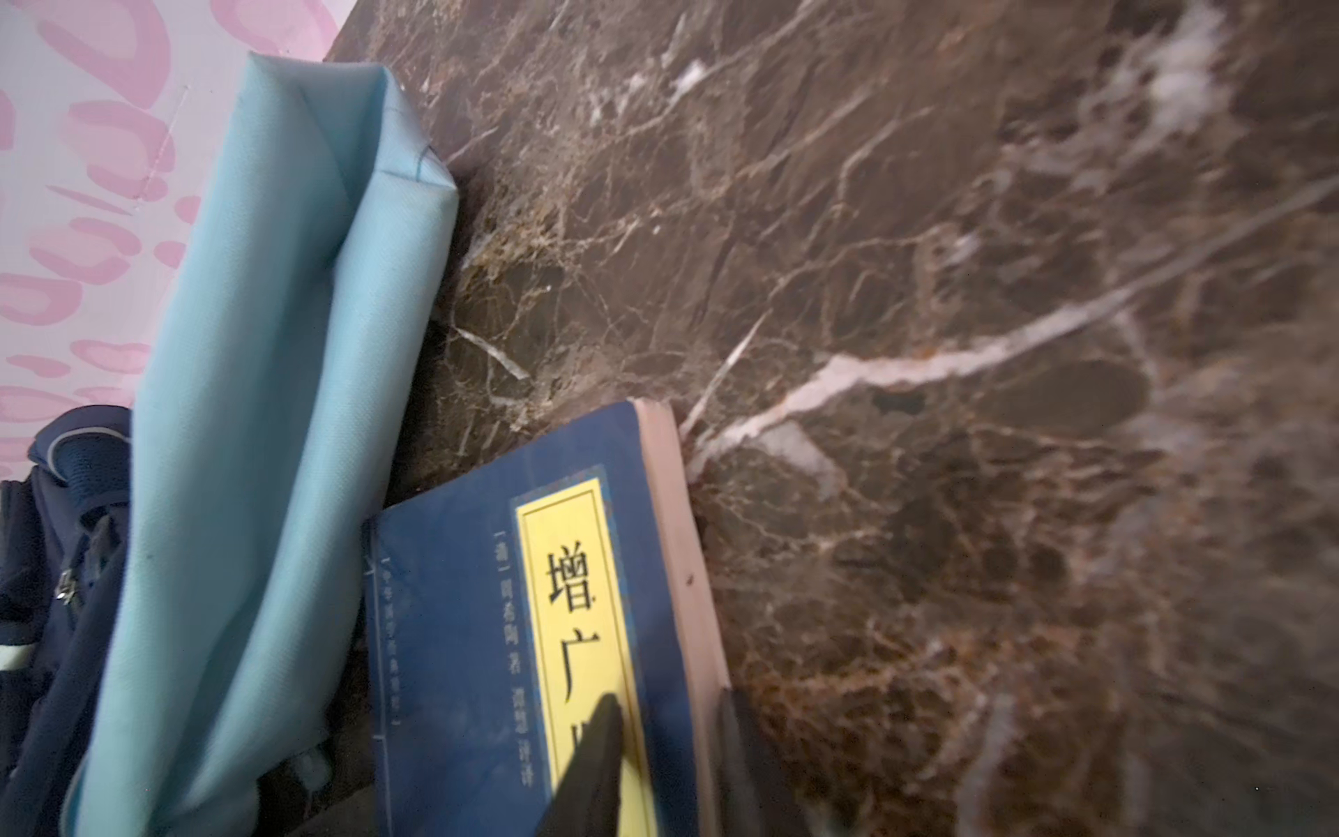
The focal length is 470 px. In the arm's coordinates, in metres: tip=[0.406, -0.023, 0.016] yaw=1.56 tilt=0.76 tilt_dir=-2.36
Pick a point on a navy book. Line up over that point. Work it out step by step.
Navy book: pixel (448, 653)
Going straight down, the gripper lands at: (659, 687)
Error right in the picture ≈ -0.066 m
Error up in the picture ≈ -0.007 m (measured in the arm's xy plane; from this camera angle, the point appears above the landing spot)
Picture right, in the arm's axes = (cos(yaw), sin(yaw)) = (cos(1.56), sin(1.56)) = (0.011, 1.000)
Picture up, in the arm's axes = (-sin(yaw), cos(yaw)) = (-1.000, 0.011)
Move = error right × picture right + error up × picture up = -0.066 × (0.011, 1.000) + (-0.007) × (-1.000, 0.011) = (0.006, -0.066) m
Goal = tip + move = (0.406, -0.023) + (0.006, -0.066) = (0.412, -0.089) m
Length of the move = √(0.006² + (-0.066)²) = 0.066 m
Already lined up (within 0.02 m)? 0.066 ≥ 0.02, so no
